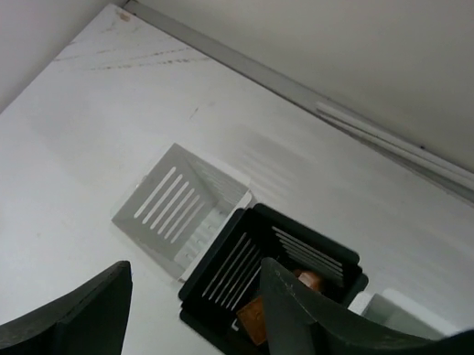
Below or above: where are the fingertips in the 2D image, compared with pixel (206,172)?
Below.
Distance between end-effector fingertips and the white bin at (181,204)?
Roughly 17.0 cm.
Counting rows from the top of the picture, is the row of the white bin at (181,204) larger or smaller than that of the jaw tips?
Smaller.
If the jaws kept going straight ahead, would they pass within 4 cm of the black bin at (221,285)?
No.
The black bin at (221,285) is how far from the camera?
Roughly 25.0 cm.
